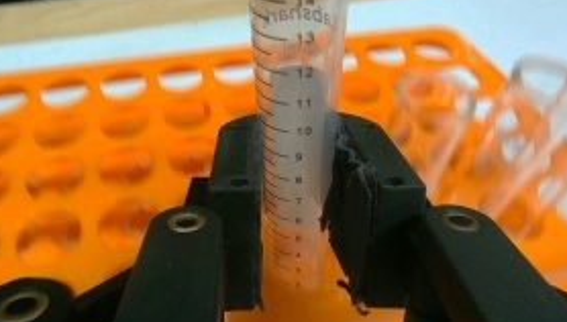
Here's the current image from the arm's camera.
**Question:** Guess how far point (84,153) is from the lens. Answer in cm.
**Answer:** 14.6 centimetres

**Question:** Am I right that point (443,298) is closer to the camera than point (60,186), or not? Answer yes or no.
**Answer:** Yes

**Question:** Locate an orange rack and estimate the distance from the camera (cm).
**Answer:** (27,190), 13.4 centimetres

